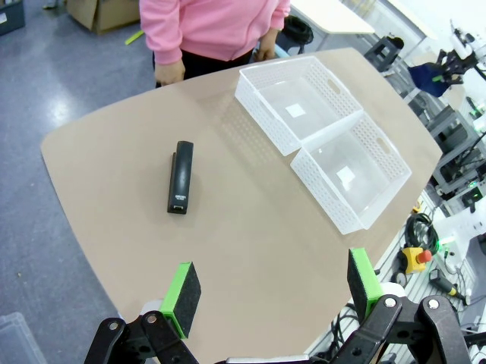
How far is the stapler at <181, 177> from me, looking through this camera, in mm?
434

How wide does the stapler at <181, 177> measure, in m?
0.031

